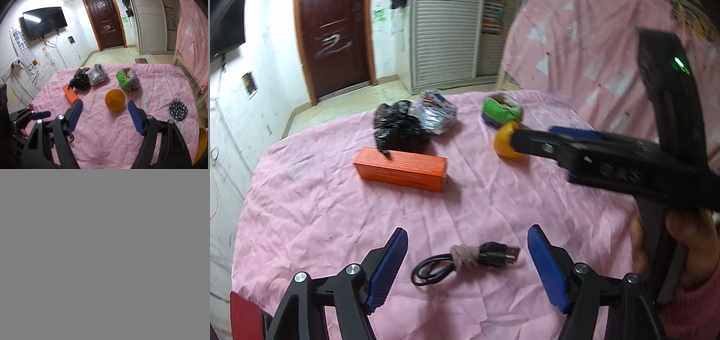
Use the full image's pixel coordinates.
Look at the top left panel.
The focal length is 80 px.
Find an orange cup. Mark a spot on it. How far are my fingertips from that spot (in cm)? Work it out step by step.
Where the fingertips would meet: pixel (105, 104), depth ≈ 12.9 cm
Orange cup: pixel (115, 99), depth ≈ 14.6 cm
Ahead = object depth - fingertip depth = 14.6 - 12.9 = 1.7 cm
Right of the fingertips ≈ 1.7 cm
Down from the fingertips ≈ -0.4 cm
Distance = √(ahead² + right² + down²) = √(1.7² + 1.7² + (-0.4)²) = 2.4 cm
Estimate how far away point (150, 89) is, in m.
0.167
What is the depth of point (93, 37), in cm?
226.3
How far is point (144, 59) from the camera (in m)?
1.604
